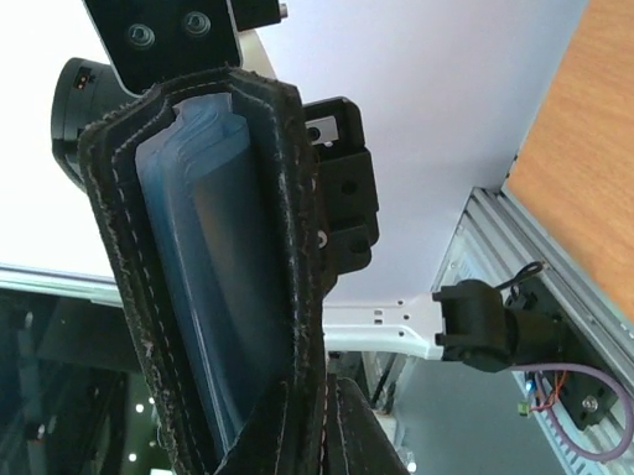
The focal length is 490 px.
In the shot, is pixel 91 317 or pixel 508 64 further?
pixel 91 317

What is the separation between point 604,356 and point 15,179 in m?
0.802

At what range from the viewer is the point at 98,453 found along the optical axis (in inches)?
157.66

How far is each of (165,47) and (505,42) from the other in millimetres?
643

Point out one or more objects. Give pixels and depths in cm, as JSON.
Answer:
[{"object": "blue inner sleeves", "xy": [207, 307], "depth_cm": 7.7}]

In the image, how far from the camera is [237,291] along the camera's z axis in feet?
0.256

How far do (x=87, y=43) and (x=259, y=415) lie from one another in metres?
0.676

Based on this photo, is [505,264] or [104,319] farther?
[104,319]

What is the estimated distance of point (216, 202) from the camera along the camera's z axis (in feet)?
0.238

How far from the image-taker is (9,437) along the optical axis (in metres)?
3.513

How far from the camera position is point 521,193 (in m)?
0.678

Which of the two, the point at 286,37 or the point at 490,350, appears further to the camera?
the point at 286,37

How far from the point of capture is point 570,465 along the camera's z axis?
1.674ft

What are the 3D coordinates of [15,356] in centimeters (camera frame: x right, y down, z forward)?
(-224.3, 89.0, 356.5)

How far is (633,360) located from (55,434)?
14.440 feet

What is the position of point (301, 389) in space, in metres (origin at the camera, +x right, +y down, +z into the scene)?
(-0.002, 0.024, 0.077)

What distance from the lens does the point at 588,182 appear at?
55.1 cm

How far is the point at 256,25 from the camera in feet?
0.547
